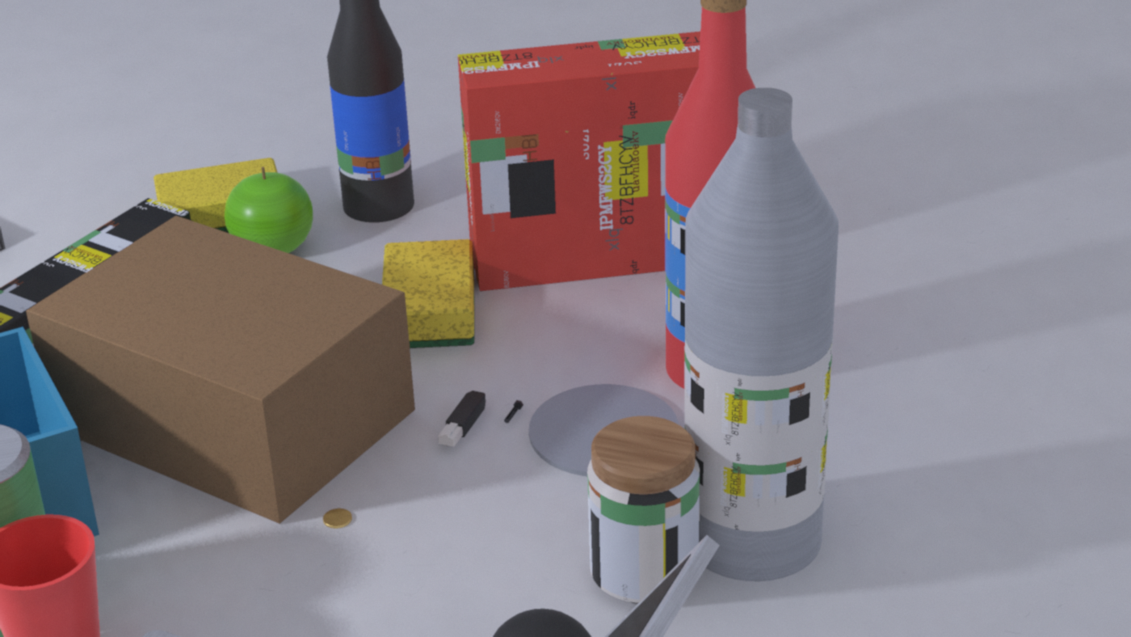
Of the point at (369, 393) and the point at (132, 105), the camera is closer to the point at (369, 393).
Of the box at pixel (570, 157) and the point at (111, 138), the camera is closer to the box at pixel (570, 157).
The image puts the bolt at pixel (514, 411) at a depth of 1.35 m.
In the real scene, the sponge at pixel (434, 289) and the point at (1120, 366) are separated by 0.50 m, point to point.
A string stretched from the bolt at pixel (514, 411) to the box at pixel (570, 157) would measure 0.21 m.
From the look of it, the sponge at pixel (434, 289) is 1.44 m from the camera.
